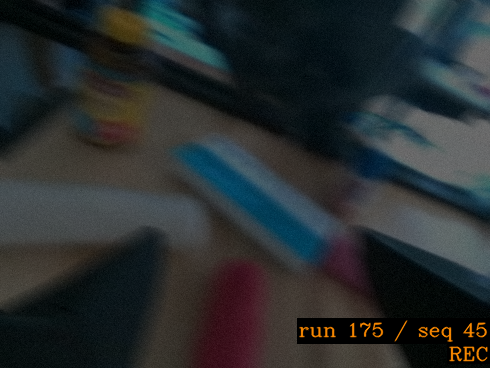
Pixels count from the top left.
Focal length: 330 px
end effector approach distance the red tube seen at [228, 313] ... 3.8 inches
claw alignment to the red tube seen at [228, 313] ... 0.6 inches to the left and 4.6 inches down
